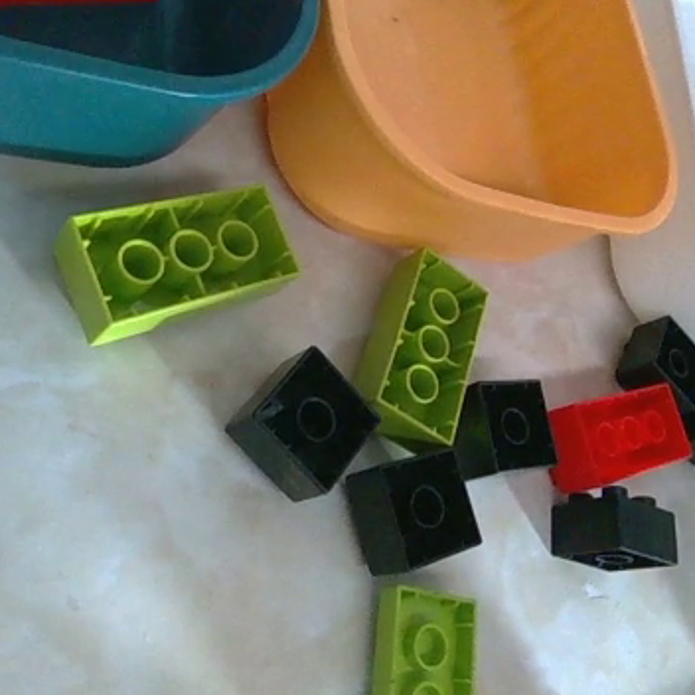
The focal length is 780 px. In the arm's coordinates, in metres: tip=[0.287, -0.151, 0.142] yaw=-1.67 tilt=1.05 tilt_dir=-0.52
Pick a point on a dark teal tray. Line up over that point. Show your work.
Dark teal tray: pixel (109, 85)
Going straight down, the gripper lands at: (51, 630)
Error right in the picture ≈ -0.025 m, after correcting for the viewing angle (in raw pixels, the point is right of the landing spot)
Error up in the picture ≈ 0.111 m
Picture right, in the arm's axes = (cos(yaw), sin(yaw)) = (cos(-1.67), sin(-1.67)) = (-0.099, -0.995)
Picture up, in the arm's axes = (-sin(yaw), cos(yaw)) = (0.995, -0.099)
Move = error right × picture right + error up × picture up = -0.025 × (-0.099, -0.995) + 0.111 × (0.995, -0.099) = (0.113, 0.014) m
Goal = tip + move = (0.287, -0.151) + (0.113, 0.014) = (0.400, -0.137) m
Length of the move = √(0.113² + 0.014²) = 0.114 m
Already lined up (within 0.02 m)? 0.114 ≥ 0.02, so no
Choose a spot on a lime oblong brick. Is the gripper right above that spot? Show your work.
Lime oblong brick: pixel (153, 263)
Going straight down, the gripper lands at: (51, 630)
Error right in the picture ≈ 0.006 m
Error up in the picture ≈ 0.094 m
Picture right, in the arm's axes = (cos(yaw), sin(yaw)) = (cos(-1.67), sin(-1.67)) = (-0.099, -0.995)
Picture up, in the arm's axes = (-sin(yaw), cos(yaw)) = (0.995, -0.099)
Move = error right × picture right + error up × picture up = 0.006 × (-0.099, -0.995) + 0.094 × (0.995, -0.099) = (0.093, -0.015) m
Goal = tip + move = (0.287, -0.151) + (0.093, -0.015) = (0.380, -0.166) m
Length of the move = √(0.093² + (-0.015)²) = 0.094 m
Lined up (within 0.02 m)? 0.094 ≥ 0.02, so no
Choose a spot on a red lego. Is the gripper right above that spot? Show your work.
Red lego: pixel (630, 433)
Going straight down, the gripper lands at: (51, 630)
Error right in the picture ≈ 0.204 m
Error up in the picture ≈ 0.080 m
Picture right, in the arm's axes = (cos(yaw), sin(yaw)) = (cos(-1.67), sin(-1.67)) = (-0.099, -0.995)
Picture up, in the arm's axes = (-sin(yaw), cos(yaw)) = (0.995, -0.099)
Move = error right × picture right + error up × picture up = 0.204 × (-0.099, -0.995) + 0.080 × (0.995, -0.099) = (0.059, -0.211) m
Goal = tip + move = (0.287, -0.151) + (0.059, -0.211) = (0.346, -0.362) m
Length of the move = √(0.059² + (-0.211)²) = 0.219 m
Lined up (within 0.02 m)? 0.219 ≥ 0.02, so no
